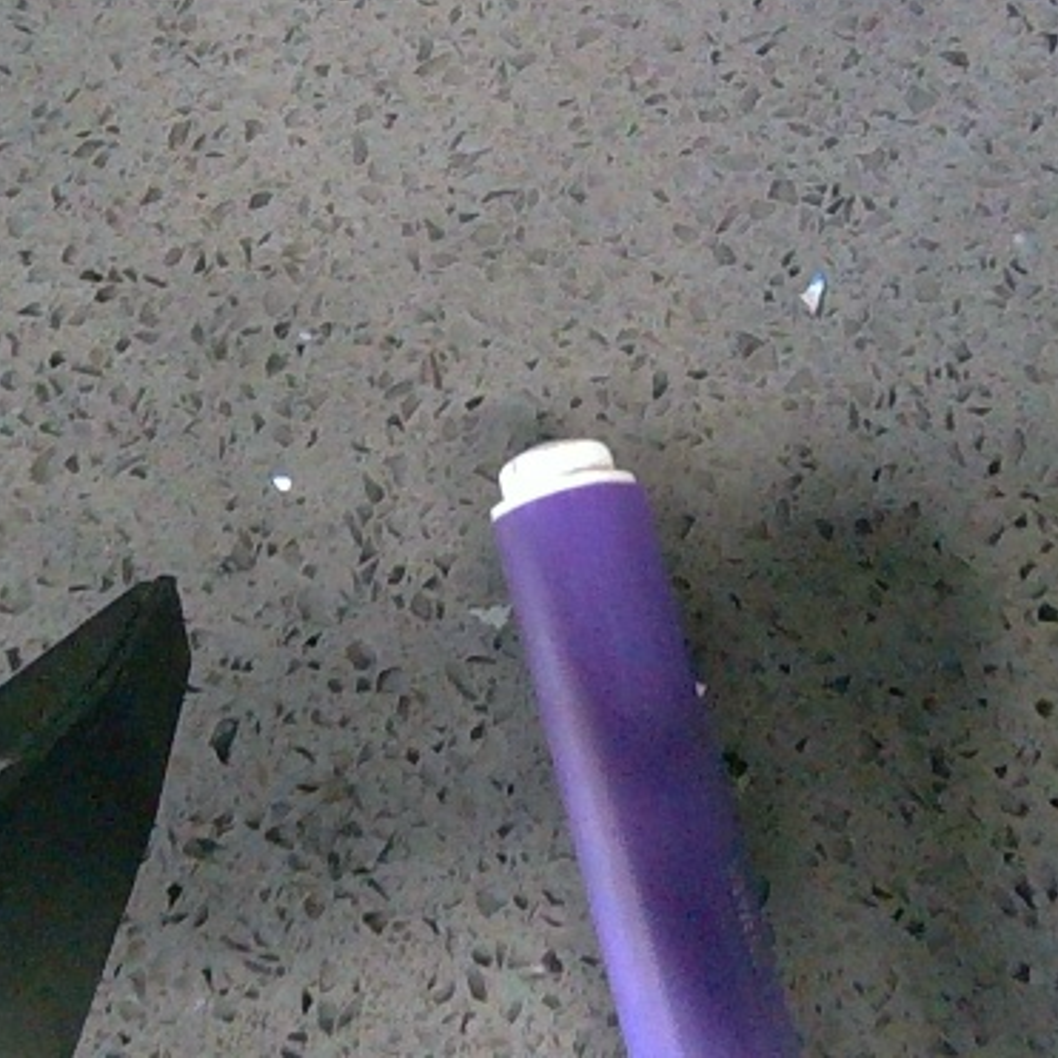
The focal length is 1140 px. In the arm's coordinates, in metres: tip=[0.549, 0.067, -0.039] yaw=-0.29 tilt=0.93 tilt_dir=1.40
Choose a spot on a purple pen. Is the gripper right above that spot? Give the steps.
Purple pen: pixel (648, 799)
Where the gripper would land: (628, 644)
Gap right in the picture ~ 0.002 m
Gap up in the picture ~ -0.014 m
Picture right, in the arm's axes = (cos(yaw), sin(yaw)) = (cos(-0.29), sin(-0.29)) = (0.958, -0.286)
Picture up, in the arm's axes = (-sin(yaw), cos(yaw)) = (0.286, 0.958)
Move = gap right * picture right + gap up * picture up = 0.002 * (0.958, -0.286) + (-0.014) * (0.286, 0.958) = (-0.002, -0.014) m
New position = tip + move = (0.549, 0.067) + (-0.002, -0.014) = (0.547, 0.053) m
Distance to move = sqrt((-0.002)**2 + (-0.014)**2) = 0.014 m
Lined up (within 0.02 m)? 0.014 < 0.02, so yes
